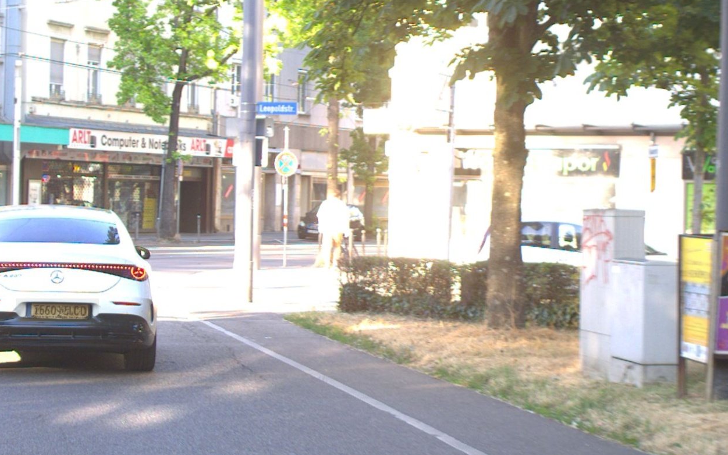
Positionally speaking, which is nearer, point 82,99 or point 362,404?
point 362,404

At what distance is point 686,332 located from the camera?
1525 centimetres

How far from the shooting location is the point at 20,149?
71615 millimetres

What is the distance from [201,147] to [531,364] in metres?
62.2

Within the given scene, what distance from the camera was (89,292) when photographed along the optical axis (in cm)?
1639

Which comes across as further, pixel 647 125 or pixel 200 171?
pixel 200 171

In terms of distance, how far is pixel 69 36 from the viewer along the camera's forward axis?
242ft

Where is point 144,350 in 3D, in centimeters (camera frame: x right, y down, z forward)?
(-189, 105, 1704)

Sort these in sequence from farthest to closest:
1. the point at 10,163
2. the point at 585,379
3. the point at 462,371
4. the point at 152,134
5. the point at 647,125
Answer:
1. the point at 152,134
2. the point at 10,163
3. the point at 647,125
4. the point at 462,371
5. the point at 585,379

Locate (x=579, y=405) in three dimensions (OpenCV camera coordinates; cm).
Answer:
(158, 130, 1470)

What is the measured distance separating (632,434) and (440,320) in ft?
35.0

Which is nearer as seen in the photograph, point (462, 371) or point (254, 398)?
point (254, 398)

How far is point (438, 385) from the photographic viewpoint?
55.0ft

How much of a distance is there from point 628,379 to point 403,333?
234 inches

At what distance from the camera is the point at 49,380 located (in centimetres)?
1646

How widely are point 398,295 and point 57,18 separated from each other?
48275 mm

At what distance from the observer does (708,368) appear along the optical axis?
17060mm

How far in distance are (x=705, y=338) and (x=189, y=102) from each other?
59905mm

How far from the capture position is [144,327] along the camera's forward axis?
54.4ft

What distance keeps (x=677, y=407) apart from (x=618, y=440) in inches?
47.7

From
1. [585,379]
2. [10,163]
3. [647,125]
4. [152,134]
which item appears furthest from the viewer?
[152,134]

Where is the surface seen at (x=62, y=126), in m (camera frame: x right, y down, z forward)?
(-10.50, -3.50, 69.16)

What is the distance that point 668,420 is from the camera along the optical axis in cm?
1341
